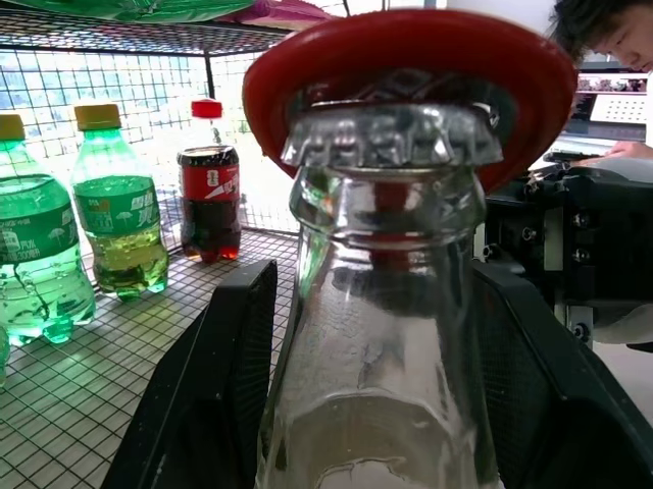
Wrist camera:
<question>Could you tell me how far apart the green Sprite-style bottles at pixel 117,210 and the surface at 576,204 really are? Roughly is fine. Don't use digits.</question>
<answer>Twelve inches.</answer>
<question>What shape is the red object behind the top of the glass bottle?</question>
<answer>Round, with a wide rim</answer>
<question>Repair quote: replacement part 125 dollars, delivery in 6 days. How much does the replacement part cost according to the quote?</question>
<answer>125 dollars</answer>
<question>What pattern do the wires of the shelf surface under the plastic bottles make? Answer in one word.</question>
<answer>Grid</answer>
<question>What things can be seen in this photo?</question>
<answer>A capped glass bottle, green plastic bottles, a bottle of dark drink with a red cap, a round red object, a wire rack, black gripper fingers and part of a person.</answer>
